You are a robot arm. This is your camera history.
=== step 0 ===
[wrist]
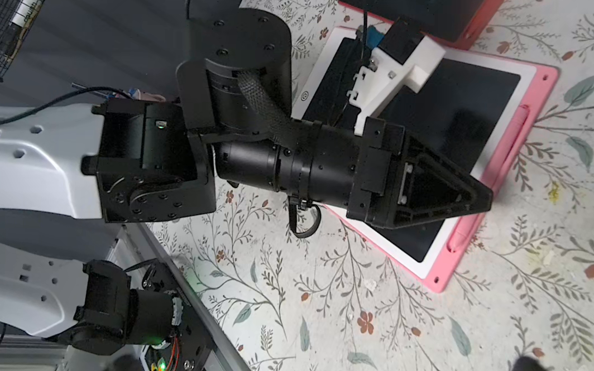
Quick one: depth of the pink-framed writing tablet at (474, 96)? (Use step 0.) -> 31.3 centimeters.
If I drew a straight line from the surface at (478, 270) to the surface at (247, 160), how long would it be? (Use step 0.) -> 18.6 centimeters.
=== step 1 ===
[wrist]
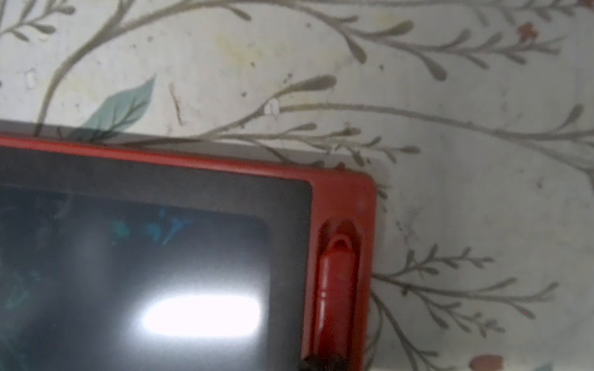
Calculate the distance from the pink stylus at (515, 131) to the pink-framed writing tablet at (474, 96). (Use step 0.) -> 4.9 centimeters.
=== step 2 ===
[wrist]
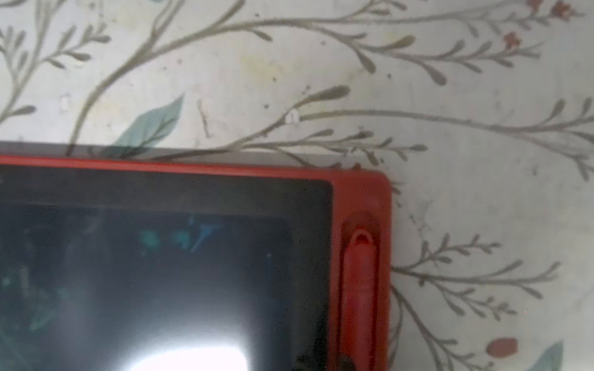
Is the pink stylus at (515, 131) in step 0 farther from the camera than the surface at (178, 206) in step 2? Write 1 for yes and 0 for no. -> 1
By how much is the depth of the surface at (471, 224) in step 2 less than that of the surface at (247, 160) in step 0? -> 16.4 centimeters.
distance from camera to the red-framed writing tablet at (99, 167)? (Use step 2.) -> 10.5 centimeters.
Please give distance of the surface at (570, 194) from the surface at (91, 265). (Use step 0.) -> 48.6 centimeters.
